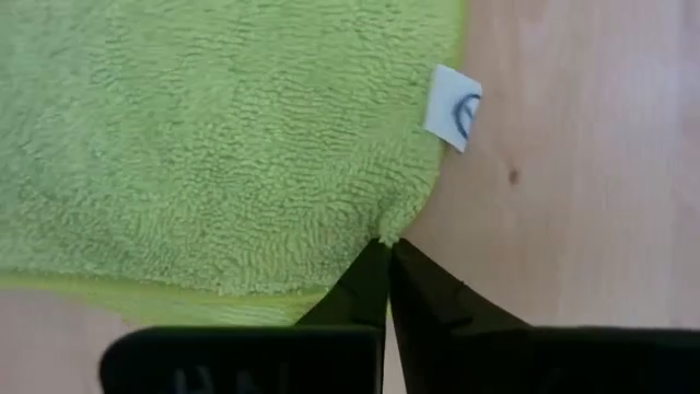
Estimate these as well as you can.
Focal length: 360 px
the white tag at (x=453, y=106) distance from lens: 96 millimetres.
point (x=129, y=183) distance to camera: 101 millimetres.
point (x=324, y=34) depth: 97 millimetres.
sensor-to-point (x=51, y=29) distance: 97 millimetres.
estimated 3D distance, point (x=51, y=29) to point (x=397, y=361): 136 millimetres.
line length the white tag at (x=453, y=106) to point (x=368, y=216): 38 millimetres.
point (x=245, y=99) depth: 99 millimetres.
